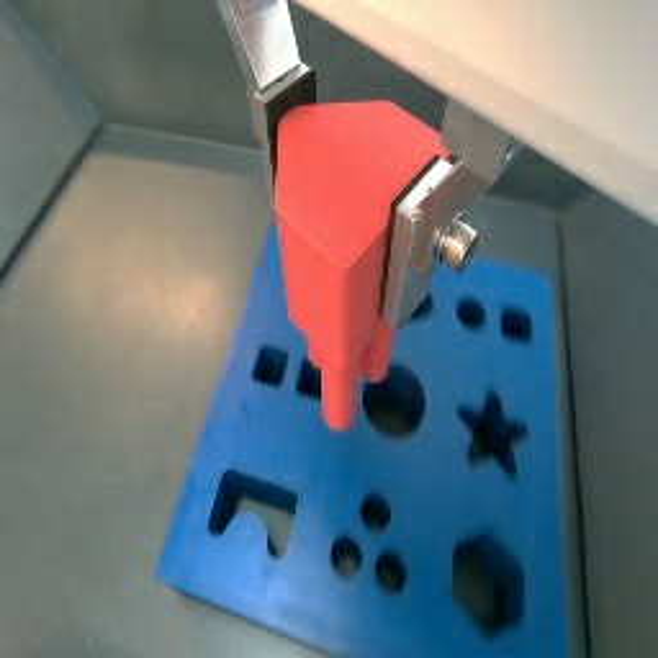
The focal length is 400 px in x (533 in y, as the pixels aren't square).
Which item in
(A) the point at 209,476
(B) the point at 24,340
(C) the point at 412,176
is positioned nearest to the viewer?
(C) the point at 412,176

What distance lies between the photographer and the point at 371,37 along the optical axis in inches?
3.30

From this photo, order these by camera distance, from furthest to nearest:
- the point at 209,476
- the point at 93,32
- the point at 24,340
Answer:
the point at 93,32
the point at 24,340
the point at 209,476

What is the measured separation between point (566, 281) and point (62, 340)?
0.462 m

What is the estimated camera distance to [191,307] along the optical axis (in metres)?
0.374

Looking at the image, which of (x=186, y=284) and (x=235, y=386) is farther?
(x=186, y=284)

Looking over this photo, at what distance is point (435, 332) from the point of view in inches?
11.64

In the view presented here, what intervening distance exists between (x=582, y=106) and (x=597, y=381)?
30.0cm

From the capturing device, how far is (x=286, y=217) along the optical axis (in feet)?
0.362

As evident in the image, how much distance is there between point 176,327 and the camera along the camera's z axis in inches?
14.35

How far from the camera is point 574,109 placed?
63mm

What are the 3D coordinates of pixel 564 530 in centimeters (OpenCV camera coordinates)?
(17.1, 10.7, 28.0)

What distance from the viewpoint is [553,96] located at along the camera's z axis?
6.4 centimetres

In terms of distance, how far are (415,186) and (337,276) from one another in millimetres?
29

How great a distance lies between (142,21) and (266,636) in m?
0.435

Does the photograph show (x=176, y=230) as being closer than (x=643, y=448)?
No

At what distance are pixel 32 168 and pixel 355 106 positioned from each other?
45.0 centimetres

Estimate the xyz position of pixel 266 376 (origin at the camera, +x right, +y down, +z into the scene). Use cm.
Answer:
(-4.4, 2.8, 31.7)

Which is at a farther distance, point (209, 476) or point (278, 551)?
point (278, 551)

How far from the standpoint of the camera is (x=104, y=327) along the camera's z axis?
0.367 m

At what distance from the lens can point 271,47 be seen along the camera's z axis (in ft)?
0.408

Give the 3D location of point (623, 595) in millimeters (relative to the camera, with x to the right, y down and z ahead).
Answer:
(184, 122, 243)

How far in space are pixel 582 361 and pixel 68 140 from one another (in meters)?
0.558
